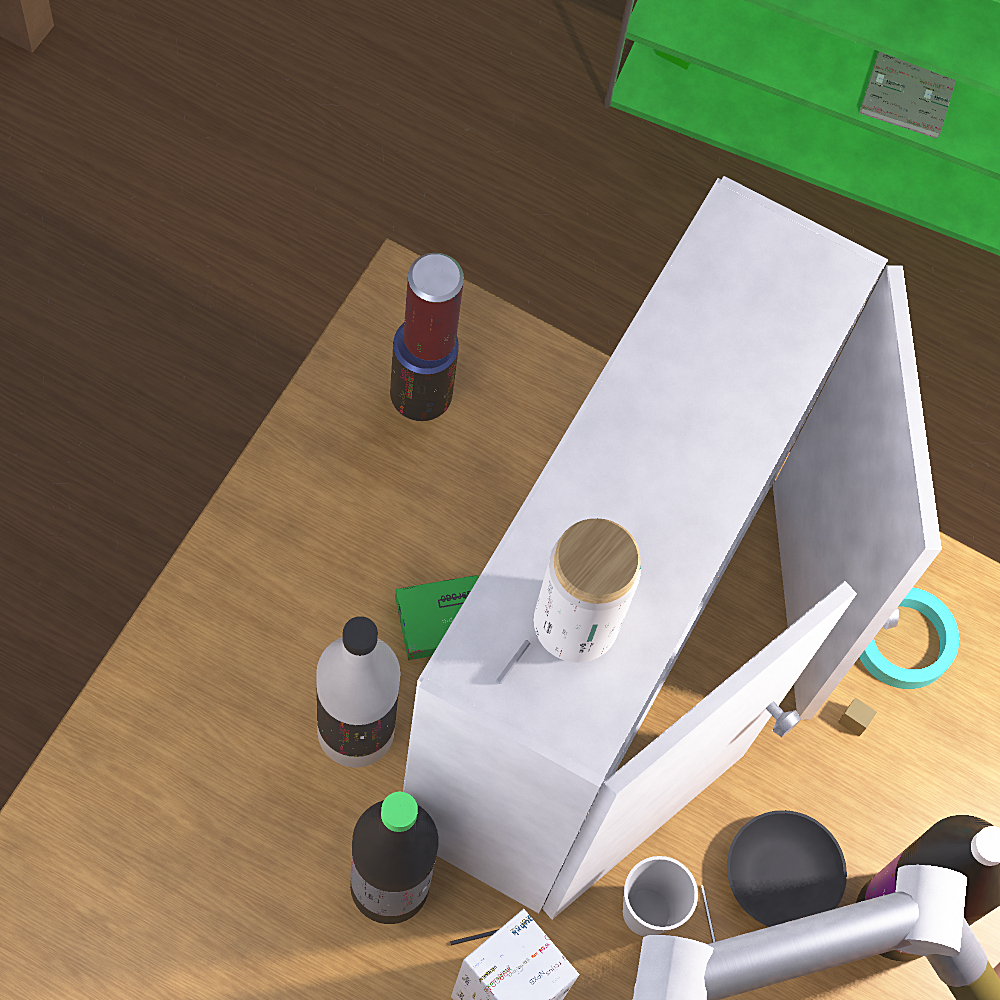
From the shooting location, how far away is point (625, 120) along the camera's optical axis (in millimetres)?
3184

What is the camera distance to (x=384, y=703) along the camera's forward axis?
1.86 metres

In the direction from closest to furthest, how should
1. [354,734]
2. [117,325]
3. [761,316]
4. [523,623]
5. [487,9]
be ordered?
[523,623], [761,316], [354,734], [117,325], [487,9]

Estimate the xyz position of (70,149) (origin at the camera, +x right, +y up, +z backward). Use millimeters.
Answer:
(-641, 523, -3090)

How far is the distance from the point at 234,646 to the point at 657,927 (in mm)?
506

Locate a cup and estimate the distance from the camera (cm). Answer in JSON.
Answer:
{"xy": [658, 896], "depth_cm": 200.3}

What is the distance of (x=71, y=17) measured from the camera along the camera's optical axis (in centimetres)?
317.8

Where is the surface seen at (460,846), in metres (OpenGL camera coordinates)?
(-0.037, -0.322, -1.924)

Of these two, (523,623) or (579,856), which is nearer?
(523,623)

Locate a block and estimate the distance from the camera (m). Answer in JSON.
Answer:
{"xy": [857, 717], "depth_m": 2.058}

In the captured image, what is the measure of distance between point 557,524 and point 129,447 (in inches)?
55.72

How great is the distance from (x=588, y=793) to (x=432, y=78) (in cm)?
184.2

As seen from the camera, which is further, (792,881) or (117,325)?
(117,325)

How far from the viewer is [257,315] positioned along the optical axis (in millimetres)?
3009

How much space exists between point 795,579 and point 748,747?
17.9cm

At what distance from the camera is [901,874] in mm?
1690

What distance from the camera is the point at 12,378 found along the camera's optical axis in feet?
9.65

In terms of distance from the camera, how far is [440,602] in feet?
6.81

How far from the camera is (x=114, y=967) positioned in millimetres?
1942
